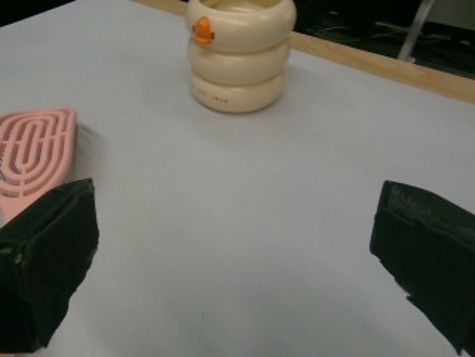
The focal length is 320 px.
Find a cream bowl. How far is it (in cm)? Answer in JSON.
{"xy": [238, 26], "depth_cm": 26.9}
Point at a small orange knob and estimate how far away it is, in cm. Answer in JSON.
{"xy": [202, 31], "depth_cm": 27.7}
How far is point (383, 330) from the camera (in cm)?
18.6
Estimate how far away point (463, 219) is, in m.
0.067
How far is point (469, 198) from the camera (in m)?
0.249
